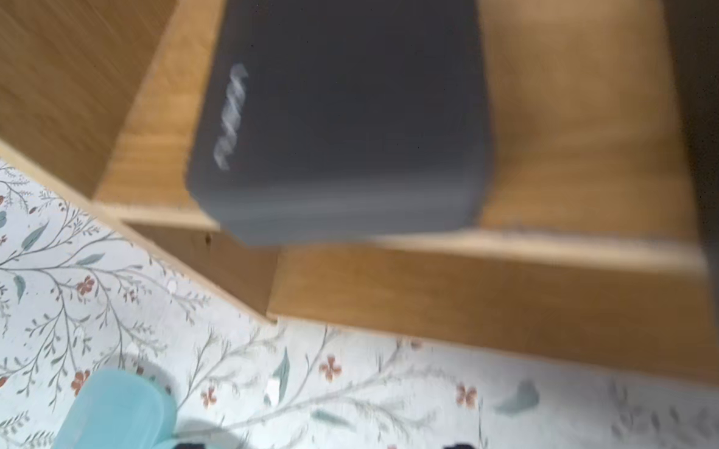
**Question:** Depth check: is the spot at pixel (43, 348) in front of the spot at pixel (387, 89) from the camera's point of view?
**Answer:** Nope

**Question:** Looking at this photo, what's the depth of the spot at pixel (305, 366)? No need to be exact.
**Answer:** 27 cm

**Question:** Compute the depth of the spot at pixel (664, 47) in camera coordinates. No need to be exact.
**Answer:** 12 cm

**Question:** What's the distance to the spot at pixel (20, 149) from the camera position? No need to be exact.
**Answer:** 11 cm

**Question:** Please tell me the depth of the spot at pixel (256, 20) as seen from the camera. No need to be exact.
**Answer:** 11 cm

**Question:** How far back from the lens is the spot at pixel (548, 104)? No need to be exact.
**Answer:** 11 cm

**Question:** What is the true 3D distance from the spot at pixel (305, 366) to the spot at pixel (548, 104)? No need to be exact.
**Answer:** 22 cm

